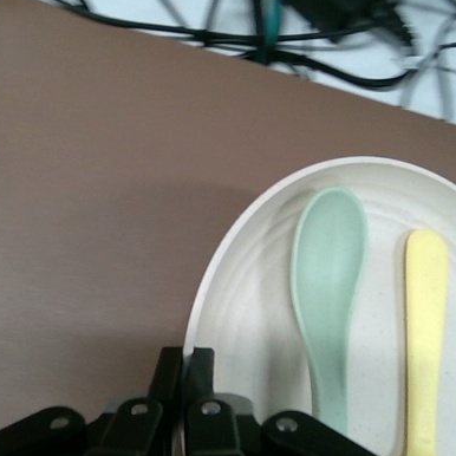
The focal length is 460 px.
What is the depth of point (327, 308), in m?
0.185
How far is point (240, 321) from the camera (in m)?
0.183
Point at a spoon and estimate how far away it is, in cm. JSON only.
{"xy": [331, 232], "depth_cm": 19.1}
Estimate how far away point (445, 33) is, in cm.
35.5
